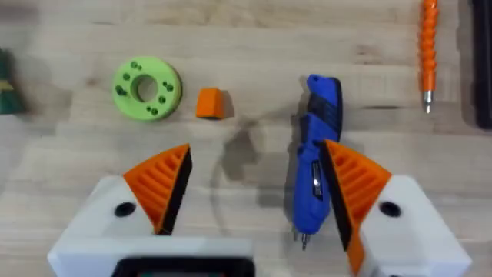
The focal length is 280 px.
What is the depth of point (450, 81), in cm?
37.7
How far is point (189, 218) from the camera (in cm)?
39.4
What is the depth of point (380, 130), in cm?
38.2
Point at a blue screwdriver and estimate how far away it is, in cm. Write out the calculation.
Pixel: (320, 122)
Edges: (311, 234), (324, 77)
Span in pixels = √((324 − 311)² + (234 − 77)²) = 158 px
Actual span ≈ 19.5 cm
Distance = focal length × actual span / span in pixels = 280 × 19.5 / 158 = 34.6 cm
